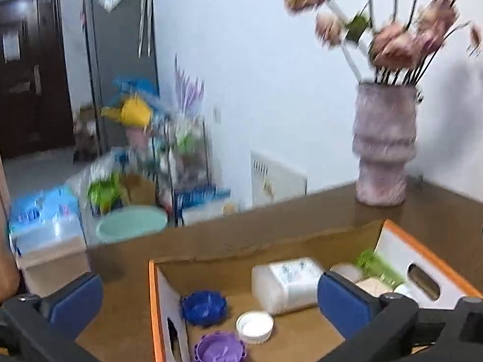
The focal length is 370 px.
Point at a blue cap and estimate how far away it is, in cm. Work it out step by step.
Pixel: (203, 309)
Edges: (181, 308), (226, 308)
Size in the image = 226 − 181 = 45 px
Physical size ≈ 5.4 cm
Depth = focal length × physical size / size in the image = 370 × 5.4 / 45 = 44.4 cm
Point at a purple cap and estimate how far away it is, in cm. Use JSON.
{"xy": [219, 352], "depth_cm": 34.6}
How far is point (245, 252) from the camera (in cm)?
44.6
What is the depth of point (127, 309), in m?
0.45
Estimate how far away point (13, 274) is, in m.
0.44
